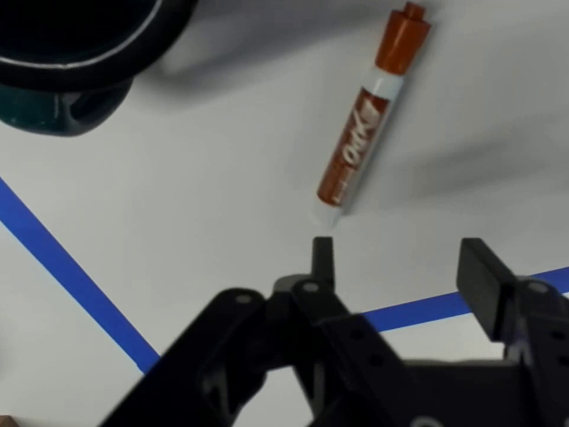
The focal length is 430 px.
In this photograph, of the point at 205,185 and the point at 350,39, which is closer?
the point at 350,39

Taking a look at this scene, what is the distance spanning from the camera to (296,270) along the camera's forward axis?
29.2 centimetres

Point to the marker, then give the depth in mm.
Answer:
(354, 145), 222 mm

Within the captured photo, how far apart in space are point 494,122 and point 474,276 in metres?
0.111

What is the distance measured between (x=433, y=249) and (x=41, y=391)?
14.42 inches

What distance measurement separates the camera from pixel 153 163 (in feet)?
0.833

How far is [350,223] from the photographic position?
266 millimetres

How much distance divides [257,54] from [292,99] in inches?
1.09

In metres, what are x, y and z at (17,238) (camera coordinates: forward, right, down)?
(0.298, -0.174, 0.017)

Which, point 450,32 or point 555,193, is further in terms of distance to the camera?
point 555,193

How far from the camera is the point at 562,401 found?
0.071 meters

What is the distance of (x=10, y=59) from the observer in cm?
13.0

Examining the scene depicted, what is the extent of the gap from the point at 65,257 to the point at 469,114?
0.884 feet

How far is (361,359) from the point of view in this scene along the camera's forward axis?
0.087 m

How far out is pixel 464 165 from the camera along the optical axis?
0.775ft

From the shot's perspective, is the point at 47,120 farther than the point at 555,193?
No

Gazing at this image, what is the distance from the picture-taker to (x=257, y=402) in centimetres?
39.4

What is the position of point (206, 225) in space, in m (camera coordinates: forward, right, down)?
(0.277, -0.048, 0.007)
